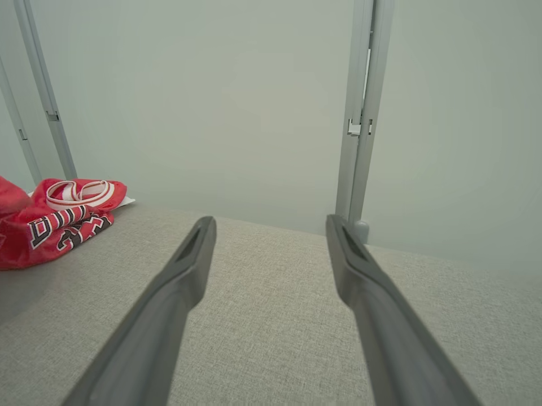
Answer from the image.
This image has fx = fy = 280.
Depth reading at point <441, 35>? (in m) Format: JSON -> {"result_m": 0.511}
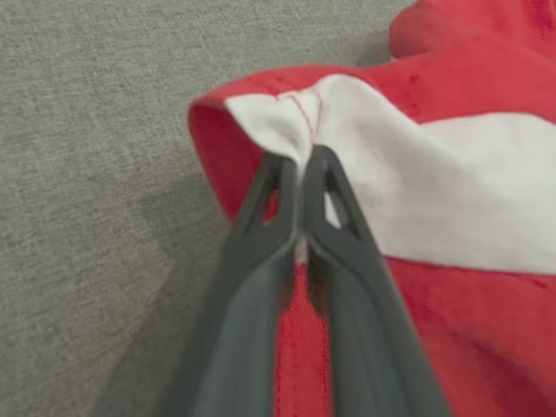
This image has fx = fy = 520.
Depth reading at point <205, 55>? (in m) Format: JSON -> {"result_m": 0.164}
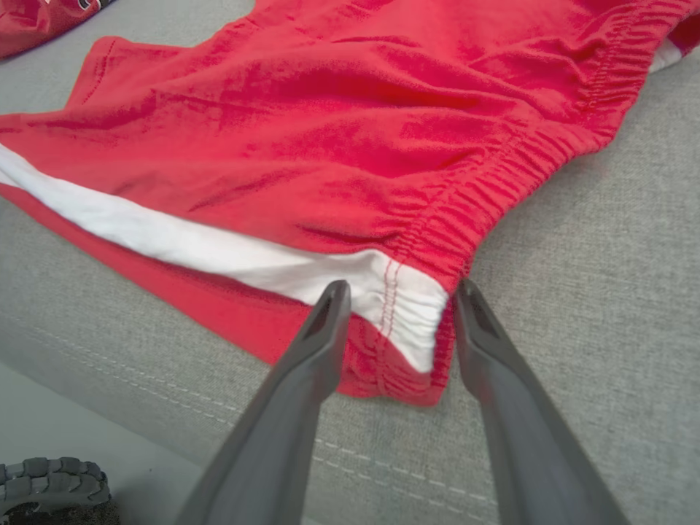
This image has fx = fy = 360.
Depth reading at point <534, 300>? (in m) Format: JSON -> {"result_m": 0.111}
